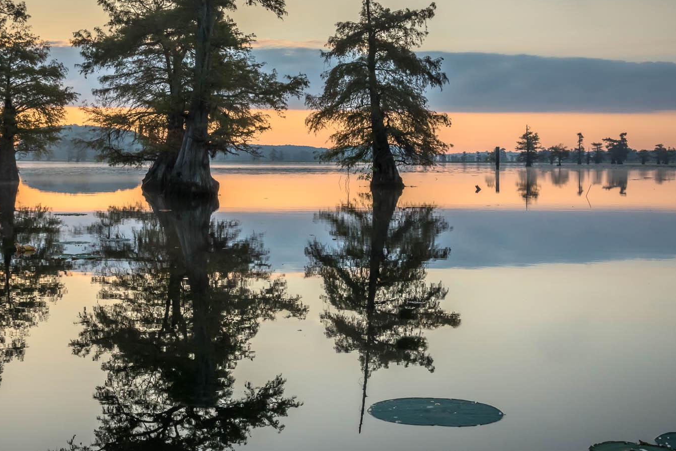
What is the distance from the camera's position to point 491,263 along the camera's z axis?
13.0 meters

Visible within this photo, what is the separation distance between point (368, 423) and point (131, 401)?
175 cm

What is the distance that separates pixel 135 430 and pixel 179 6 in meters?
33.5

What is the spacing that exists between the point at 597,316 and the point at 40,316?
6393mm

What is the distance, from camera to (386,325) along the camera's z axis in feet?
26.3

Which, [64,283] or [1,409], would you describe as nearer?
[1,409]

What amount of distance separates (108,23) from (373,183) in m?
18.5

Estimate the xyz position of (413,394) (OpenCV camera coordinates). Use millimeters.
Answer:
(578, 1297, 5709)

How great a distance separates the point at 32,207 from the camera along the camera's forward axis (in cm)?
2616

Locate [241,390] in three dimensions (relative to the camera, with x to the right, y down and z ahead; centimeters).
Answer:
(-75, 127, 563)

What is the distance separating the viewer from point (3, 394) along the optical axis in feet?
18.0

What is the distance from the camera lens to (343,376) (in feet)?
20.2

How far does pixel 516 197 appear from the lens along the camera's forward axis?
34.7 metres

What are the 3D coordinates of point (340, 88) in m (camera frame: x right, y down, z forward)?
(0.13, -7.56, 39.64)

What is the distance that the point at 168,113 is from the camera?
35828 mm

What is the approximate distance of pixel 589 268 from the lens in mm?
12571

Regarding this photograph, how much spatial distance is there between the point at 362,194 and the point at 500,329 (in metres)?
30.8

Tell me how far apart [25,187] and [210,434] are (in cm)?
4528

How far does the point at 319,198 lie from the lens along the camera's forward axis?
34.1 metres

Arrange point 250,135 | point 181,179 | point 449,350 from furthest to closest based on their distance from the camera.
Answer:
point 250,135
point 181,179
point 449,350

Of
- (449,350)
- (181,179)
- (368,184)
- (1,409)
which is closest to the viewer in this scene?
(1,409)

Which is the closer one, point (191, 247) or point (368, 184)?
point (191, 247)

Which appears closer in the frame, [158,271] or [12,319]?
[12,319]
